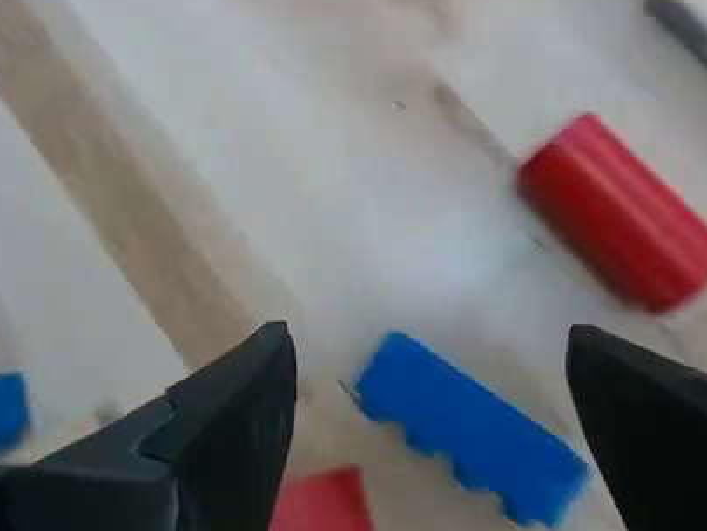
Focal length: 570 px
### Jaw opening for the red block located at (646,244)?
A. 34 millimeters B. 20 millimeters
A

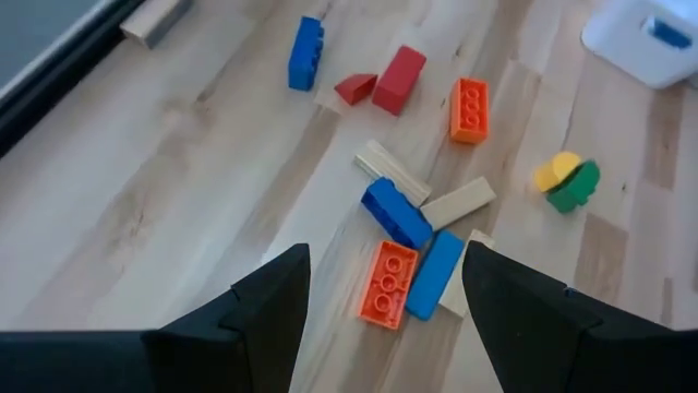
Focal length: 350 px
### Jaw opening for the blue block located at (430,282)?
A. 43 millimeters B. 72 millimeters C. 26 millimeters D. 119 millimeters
C

